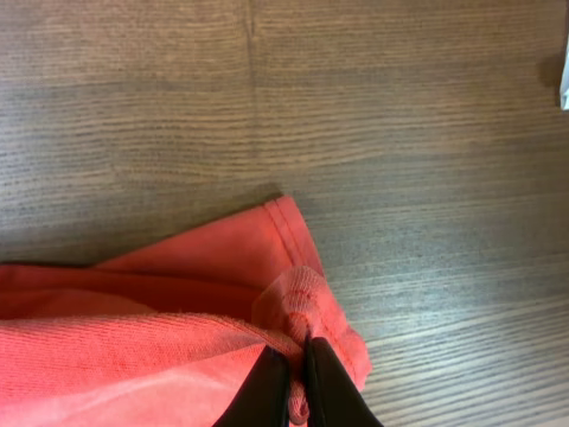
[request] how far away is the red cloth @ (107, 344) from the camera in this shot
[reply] 7.4 in
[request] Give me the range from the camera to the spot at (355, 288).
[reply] 9.5 in
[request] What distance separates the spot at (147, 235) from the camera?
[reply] 8.4 in
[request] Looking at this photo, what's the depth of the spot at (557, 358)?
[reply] 11.2 in
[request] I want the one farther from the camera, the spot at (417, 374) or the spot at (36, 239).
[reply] the spot at (417, 374)
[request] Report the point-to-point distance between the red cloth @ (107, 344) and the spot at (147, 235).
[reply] 2.3 in
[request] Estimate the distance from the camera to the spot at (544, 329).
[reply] 10.9 in
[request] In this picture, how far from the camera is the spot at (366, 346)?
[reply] 9.9 in
